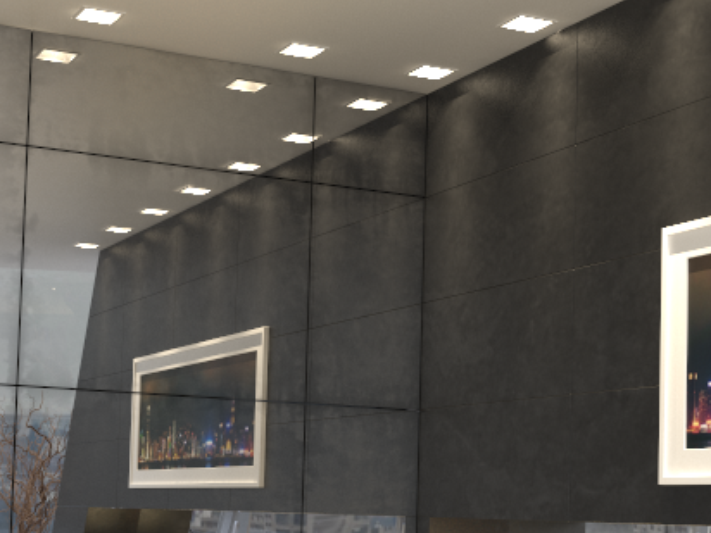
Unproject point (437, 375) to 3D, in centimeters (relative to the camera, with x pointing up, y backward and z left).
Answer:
(-43, -609, -33)

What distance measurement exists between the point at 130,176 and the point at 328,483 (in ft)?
4.64

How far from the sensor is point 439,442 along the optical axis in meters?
6.03

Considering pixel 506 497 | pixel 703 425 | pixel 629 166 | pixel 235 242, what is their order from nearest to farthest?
1. pixel 703 425
2. pixel 629 166
3. pixel 506 497
4. pixel 235 242

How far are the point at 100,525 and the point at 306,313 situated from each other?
1170mm

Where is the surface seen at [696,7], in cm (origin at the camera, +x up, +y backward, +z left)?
(80, -487, -106)

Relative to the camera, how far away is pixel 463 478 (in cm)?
583

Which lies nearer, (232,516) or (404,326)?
(232,516)

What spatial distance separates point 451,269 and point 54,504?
1802mm

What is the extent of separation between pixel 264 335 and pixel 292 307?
6.4 inches

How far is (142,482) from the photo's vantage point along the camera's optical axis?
5.63 meters

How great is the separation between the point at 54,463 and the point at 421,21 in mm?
2054

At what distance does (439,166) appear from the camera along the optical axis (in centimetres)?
626

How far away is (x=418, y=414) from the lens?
6192mm

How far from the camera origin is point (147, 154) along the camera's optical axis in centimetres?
582

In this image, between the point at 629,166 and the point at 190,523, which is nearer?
the point at 629,166

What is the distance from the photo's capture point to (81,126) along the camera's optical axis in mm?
5716

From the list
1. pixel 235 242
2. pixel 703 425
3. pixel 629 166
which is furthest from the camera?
pixel 235 242

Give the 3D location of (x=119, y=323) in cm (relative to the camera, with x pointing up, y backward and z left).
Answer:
(-21, -567, 88)

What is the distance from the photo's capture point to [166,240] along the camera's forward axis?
5.80 meters

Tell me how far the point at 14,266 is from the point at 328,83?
4.92 ft

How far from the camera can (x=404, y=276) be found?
6.25 meters
